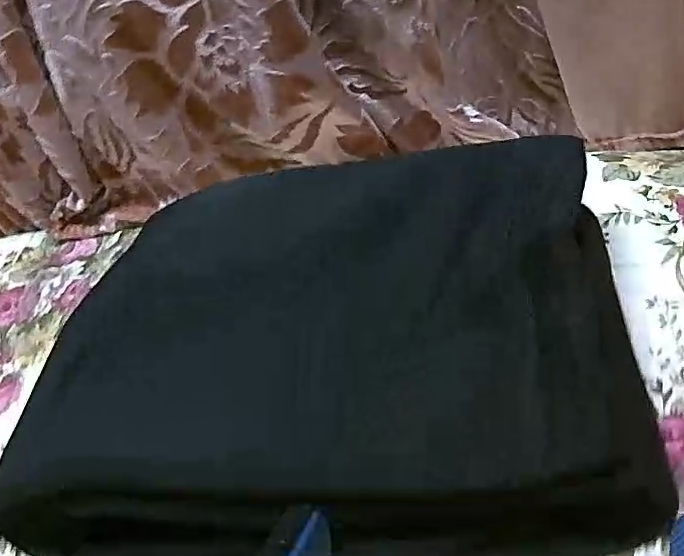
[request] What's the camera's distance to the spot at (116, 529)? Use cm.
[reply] Close to 23.1 cm.
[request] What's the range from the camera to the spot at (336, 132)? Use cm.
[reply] Its depth is about 50.9 cm.
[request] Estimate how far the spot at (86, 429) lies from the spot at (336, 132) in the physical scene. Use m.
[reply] Somewhere around 0.337 m.
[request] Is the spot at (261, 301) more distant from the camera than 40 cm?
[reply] No.
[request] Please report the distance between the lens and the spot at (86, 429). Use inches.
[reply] 9.6 in, roughly.
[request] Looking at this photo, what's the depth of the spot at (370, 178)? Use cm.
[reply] Depth: 31.6 cm.
